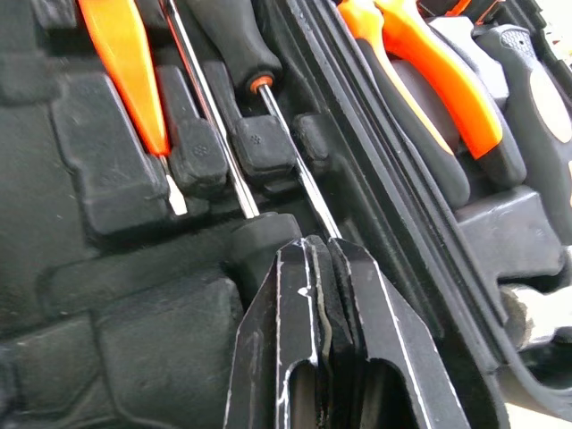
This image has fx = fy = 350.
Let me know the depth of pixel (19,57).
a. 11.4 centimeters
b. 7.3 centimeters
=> a
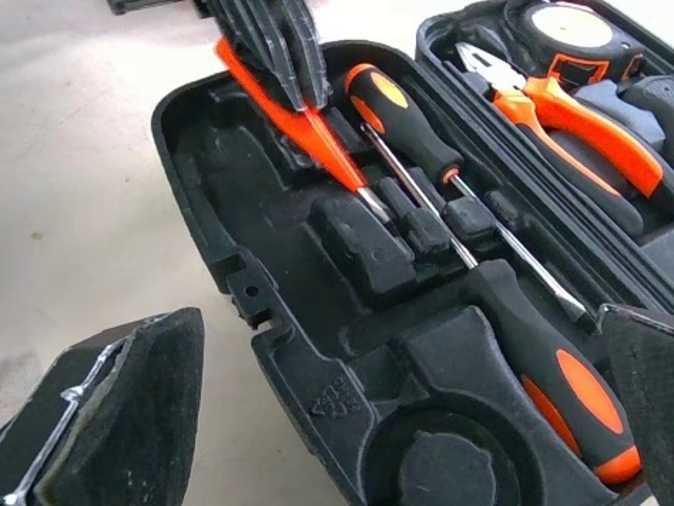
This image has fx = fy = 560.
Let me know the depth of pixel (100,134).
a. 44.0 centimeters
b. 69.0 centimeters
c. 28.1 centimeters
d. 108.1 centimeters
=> c
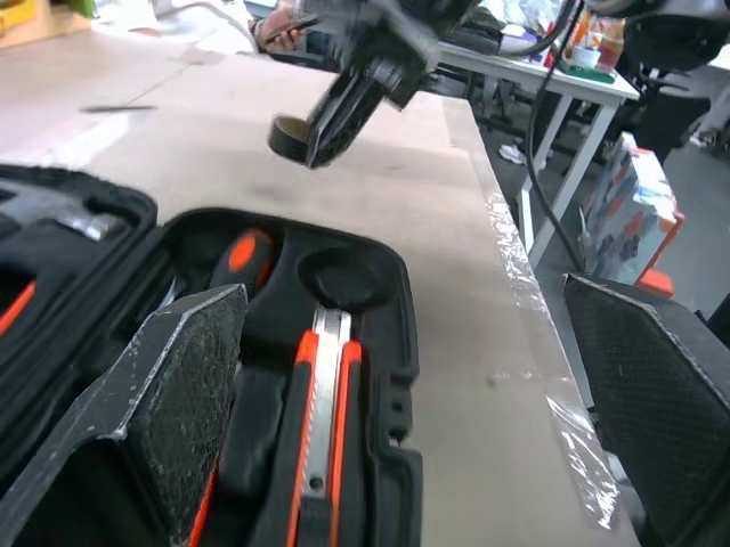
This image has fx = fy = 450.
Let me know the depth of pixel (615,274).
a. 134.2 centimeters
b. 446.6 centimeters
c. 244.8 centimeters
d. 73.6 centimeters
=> a
